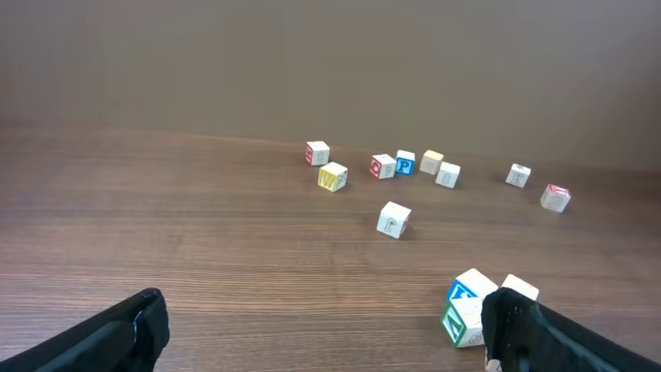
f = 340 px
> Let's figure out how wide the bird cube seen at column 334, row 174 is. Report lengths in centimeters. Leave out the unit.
4.2
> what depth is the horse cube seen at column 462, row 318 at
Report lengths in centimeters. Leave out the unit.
28.2
